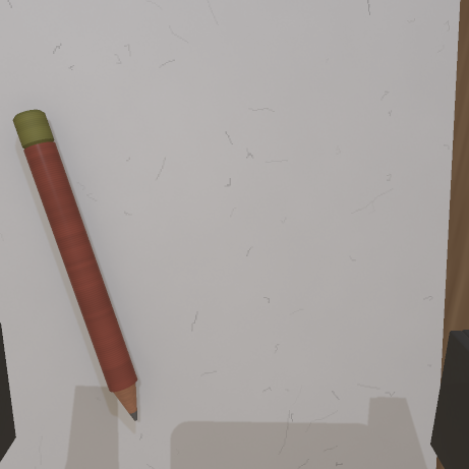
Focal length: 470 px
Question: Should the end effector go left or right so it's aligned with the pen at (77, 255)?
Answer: left

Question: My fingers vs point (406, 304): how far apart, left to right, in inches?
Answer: right by 2.7 in

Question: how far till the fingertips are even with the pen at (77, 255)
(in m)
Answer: about 0.068 m

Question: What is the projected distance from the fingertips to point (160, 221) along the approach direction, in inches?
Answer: about 3.3 in

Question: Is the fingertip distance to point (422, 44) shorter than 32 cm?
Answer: yes

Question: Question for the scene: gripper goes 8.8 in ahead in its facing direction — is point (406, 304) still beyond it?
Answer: no

